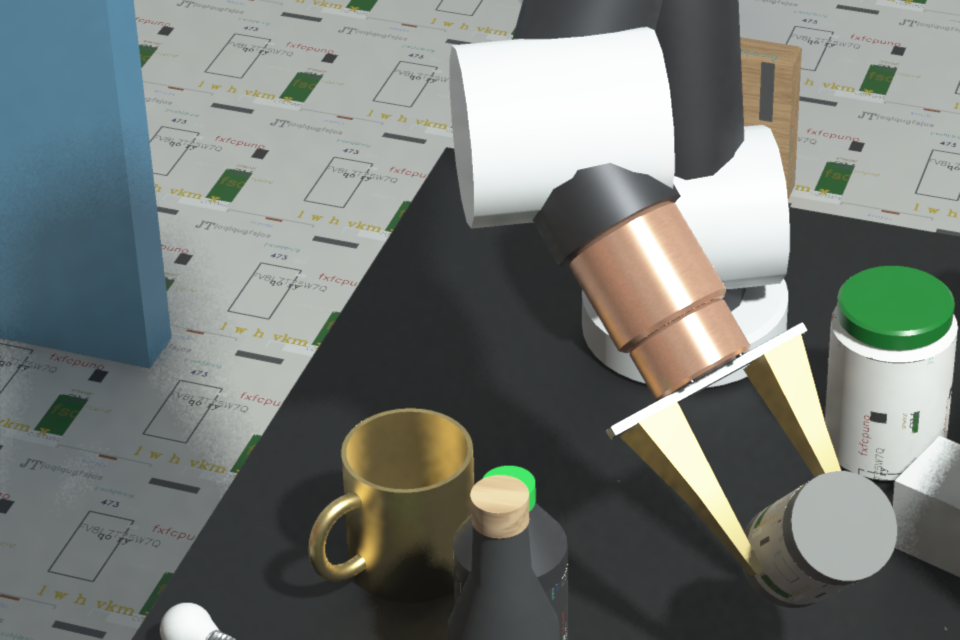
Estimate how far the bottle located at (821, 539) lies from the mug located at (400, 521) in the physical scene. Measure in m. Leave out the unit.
0.28
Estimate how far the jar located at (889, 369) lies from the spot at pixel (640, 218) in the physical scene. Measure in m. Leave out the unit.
0.24
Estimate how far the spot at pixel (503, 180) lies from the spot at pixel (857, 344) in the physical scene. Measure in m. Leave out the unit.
0.29
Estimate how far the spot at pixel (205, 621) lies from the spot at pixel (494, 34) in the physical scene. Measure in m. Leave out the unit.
2.19
